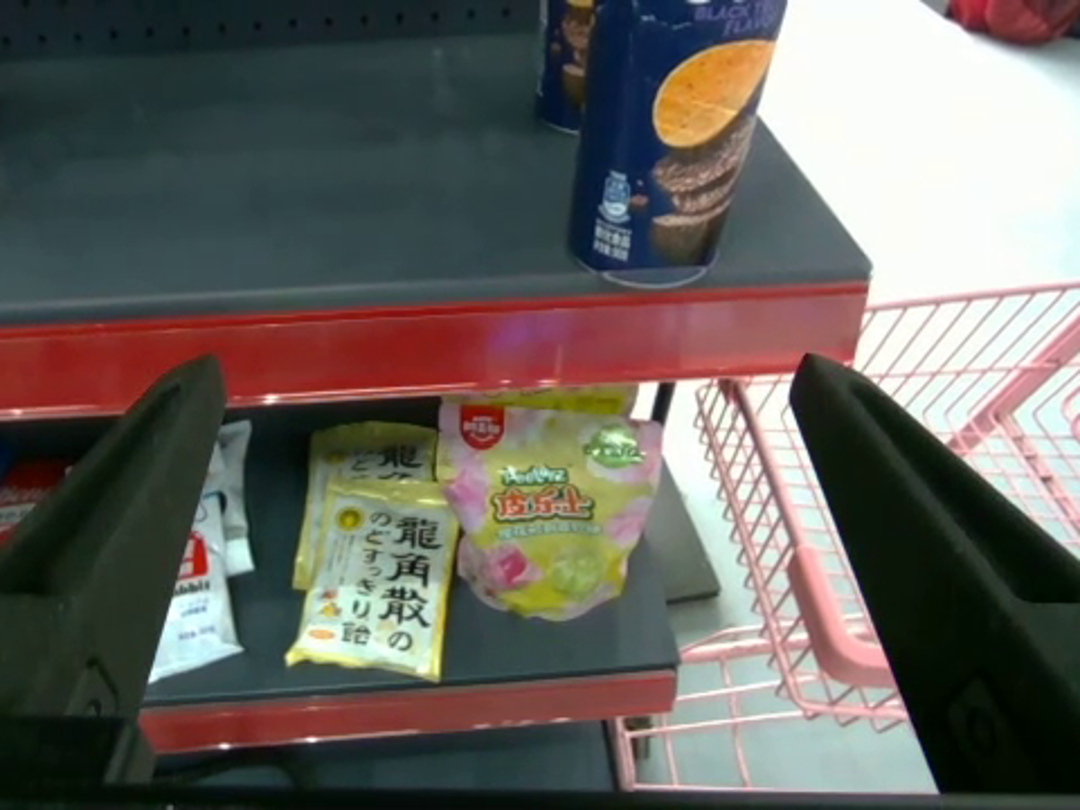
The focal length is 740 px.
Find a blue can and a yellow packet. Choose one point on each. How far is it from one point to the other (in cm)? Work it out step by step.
Blue can: pixel (682, 52), depth ≈ 24.1 cm
Yellow packet: pixel (372, 619), depth ≈ 64.1 cm
Gap across the image ≈ 33.2 cm
Depth gap = 64.1 - 24.1 = 40.0 cm
Total distance = sqrt(gap across the image^2 + depth gap^2) = sqrt(33.2^2 + 40.0^2) = 52.0 cm
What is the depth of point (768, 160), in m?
0.37
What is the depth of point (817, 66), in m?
2.30
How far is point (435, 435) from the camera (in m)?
0.77
